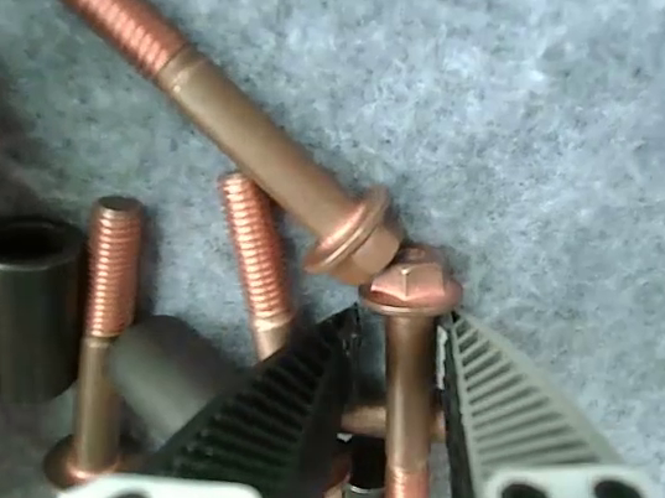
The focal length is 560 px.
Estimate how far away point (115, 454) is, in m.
0.13
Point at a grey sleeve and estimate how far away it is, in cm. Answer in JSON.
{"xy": [169, 373], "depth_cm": 10.8}
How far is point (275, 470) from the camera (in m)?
0.08
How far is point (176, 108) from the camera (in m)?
0.10
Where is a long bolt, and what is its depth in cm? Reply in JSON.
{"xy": [232, 112], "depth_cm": 9.3}
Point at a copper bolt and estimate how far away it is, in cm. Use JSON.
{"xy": [410, 373], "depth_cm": 11.1}
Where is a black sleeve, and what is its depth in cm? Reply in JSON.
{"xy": [31, 305], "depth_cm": 10.1}
